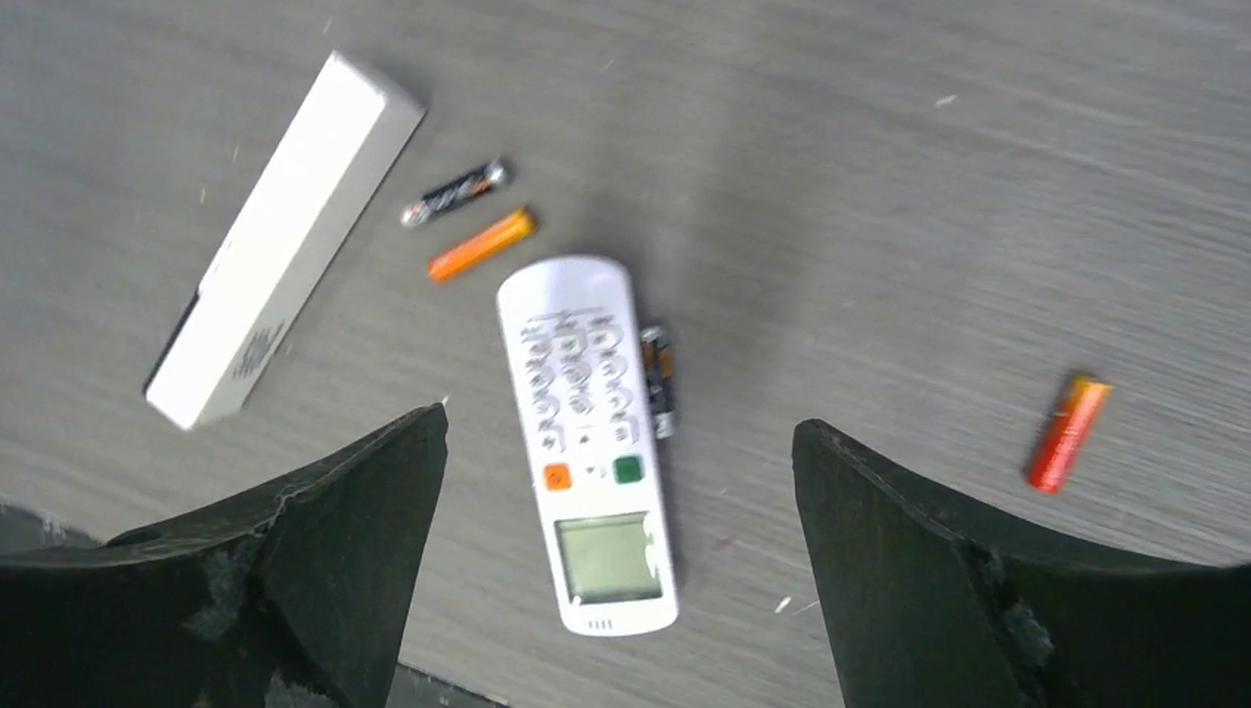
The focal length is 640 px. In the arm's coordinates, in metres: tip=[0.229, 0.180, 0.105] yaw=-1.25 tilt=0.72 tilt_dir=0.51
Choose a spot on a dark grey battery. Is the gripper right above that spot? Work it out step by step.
Dark grey battery: at (658, 345)
Spot straight below the gripper: (661, 360)
Offset right in the image ≈ -0.002 m
Offset up in the image ≈ 0.005 m
Image right, in the arm's axes = (cos(yaw), sin(yaw)) = (cos(-1.25), sin(-1.25)) = (0.315, -0.949)
Image up, in the arm's axes = (-sin(yaw), cos(yaw)) = (0.949, 0.315)
Move = offset right × image right + offset up × image up = -0.002 × (0.315, -0.949) + 0.005 × (0.949, 0.315) = (0.004, 0.003) m
Target = tip + move = (0.229, 0.180) + (0.004, 0.003) = (0.233, 0.183) m
Length of the move = √(0.004² + 0.003²) = 0.005 m
Lined up (within 0.02 m)? 0.005 < 0.02, so yes
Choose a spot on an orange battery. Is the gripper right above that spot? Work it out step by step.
Orange battery: at (509, 229)
Spot straight below the gripper: (661, 360)
Offset right in the image ≈ -0.055 m
Offset up in the image ≈ 0.048 m
Image right, in the arm's axes = (cos(yaw), sin(yaw)) = (cos(-1.25), sin(-1.25)) = (0.315, -0.949)
Image up, in the arm's axes = (-sin(yaw), cos(yaw)) = (0.949, 0.315)
Move = offset right × image right + offset up × image up = -0.055 × (0.315, -0.949) + 0.048 × (0.949, 0.315) = (0.028, 0.067) m
Target = tip + move = (0.229, 0.180) + (0.028, 0.067) = (0.257, 0.247) m
Length of the move = √(0.028² + 0.067²) = 0.073 m
Lined up (within 0.02 m)? 0.073 ≥ 0.02, so no
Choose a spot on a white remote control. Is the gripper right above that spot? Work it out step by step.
White remote control: at (567, 298)
Spot straight below the gripper: (661, 360)
Offset right in the image ≈ -0.031 m
Offset up in the image ≈ 0.024 m
Image right, in the arm's axes = (cos(yaw), sin(yaw)) = (cos(-1.25), sin(-1.25)) = (0.315, -0.949)
Image up, in the arm's axes = (-sin(yaw), cos(yaw)) = (0.949, 0.315)
Move = offset right × image right + offset up × image up = -0.031 × (0.315, -0.949) + 0.024 × (0.949, 0.315) = (0.013, 0.037) m
Target = tip + move = (0.229, 0.180) + (0.013, 0.037) = (0.242, 0.217) m
Length of the move = √(0.013² + 0.037²) = 0.039 m
Lined up (within 0.02 m)? 0.039 ≥ 0.02, so no
